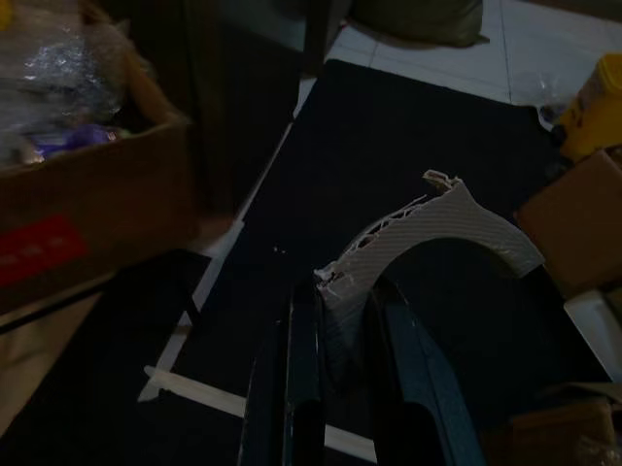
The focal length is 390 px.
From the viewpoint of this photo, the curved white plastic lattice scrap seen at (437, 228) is 9 cm away.
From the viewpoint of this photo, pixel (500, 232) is 9 cm away.
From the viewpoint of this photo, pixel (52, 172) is 32 cm away.
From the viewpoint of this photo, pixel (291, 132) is 117 cm away.
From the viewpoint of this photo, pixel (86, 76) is 41 cm away.
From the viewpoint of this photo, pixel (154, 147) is 35 cm away.
